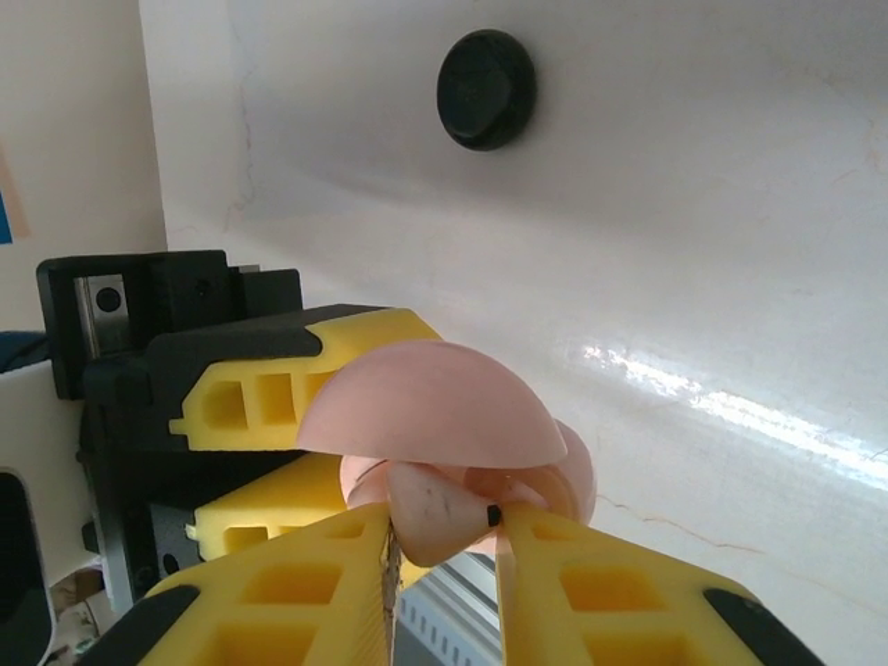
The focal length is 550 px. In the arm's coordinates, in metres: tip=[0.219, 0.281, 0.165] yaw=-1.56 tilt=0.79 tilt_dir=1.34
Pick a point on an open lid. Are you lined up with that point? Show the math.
Open lid: pixel (432, 403)
Where the gripper would land if lowered vertically: (741, 338)
Gap right in the image ≈ 0.003 m
Gap up in the image ≈ 0.026 m, after correcting for the viewing angle (in raw pixels, the point is below the landing spot)
Image right, in the arm's axes = (cos(yaw), sin(yaw)) = (cos(-1.56), sin(-1.56)) = (0.011, -1.000)
Image up, in the arm's axes = (-sin(yaw), cos(yaw)) = (1.000, 0.011)
Move = gap right * image right + gap up * image up = 0.003 * (0.011, -1.000) + 0.026 * (1.000, 0.011) = (0.026, -0.003) m
New position = tip + move = (0.219, 0.281) + (0.026, -0.003) = (0.245, 0.278) m
Distance to move = sqrt(0.026^2 + (-0.003)^2) = 0.026 m
Lined up (within 0.02 m)? 0.026 >= 0.02, so no
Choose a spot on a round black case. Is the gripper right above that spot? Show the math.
Round black case: pixel (486, 86)
Where the gripper would land if lowered vertically: (741, 338)
Gap right in the image ≈ -0.107 m
Gap up in the image ≈ 0.091 m
Image right, in the arm's axes = (cos(yaw), sin(yaw)) = (cos(-1.56), sin(-1.56)) = (0.011, -1.000)
Image up, in the arm's axes = (-sin(yaw), cos(yaw)) = (1.000, 0.011)
Move = gap right * image right + gap up * image up = -0.107 * (0.011, -1.000) + 0.091 * (1.000, 0.011) = (0.090, 0.108) m
New position = tip + move = (0.219, 0.281) + (0.090, 0.108) = (0.309, 0.389) m
Distance to move = sqrt(0.090^2 + 0.108^2) = 0.141 m
Lined up (within 0.02 m)? 0.141 >= 0.02, so no
